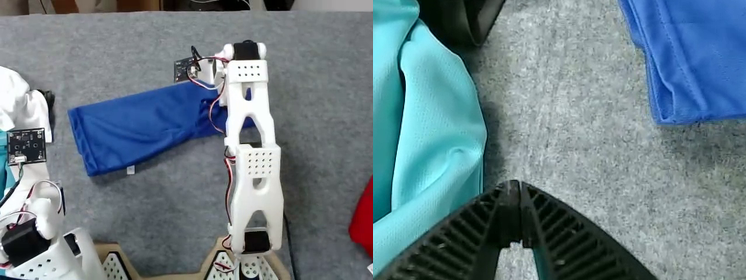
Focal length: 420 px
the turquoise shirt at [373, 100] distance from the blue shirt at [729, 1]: 19.4 centimeters
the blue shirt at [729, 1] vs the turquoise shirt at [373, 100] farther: the blue shirt
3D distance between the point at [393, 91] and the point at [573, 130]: 10.0 centimeters
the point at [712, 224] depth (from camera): 22.4 centimeters
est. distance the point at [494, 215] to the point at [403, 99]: 11.7 centimeters
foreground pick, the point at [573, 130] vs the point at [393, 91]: the point at [393, 91]
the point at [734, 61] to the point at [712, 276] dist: 11.1 centimeters
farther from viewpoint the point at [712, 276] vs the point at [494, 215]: the point at [712, 276]
